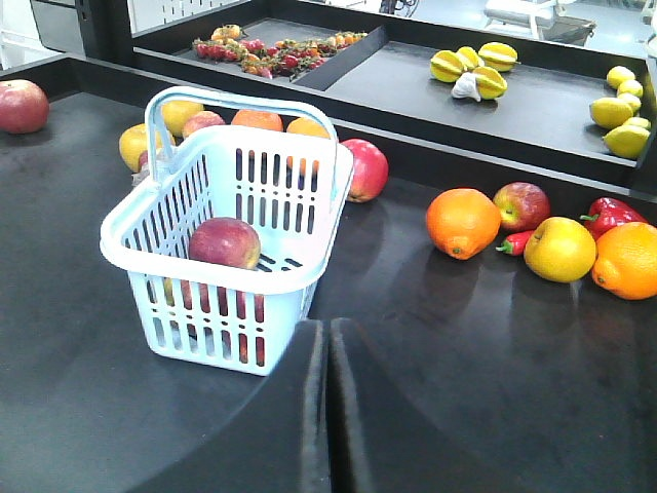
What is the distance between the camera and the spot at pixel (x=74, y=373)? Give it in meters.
0.496 m
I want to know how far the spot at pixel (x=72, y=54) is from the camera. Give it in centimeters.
104.5 cm
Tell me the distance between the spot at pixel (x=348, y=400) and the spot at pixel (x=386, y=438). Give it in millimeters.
13 mm
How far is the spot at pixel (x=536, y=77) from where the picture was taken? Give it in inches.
53.6 in
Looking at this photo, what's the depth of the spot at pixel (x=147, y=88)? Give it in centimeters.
99.9 cm
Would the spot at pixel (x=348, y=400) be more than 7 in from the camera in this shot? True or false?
false
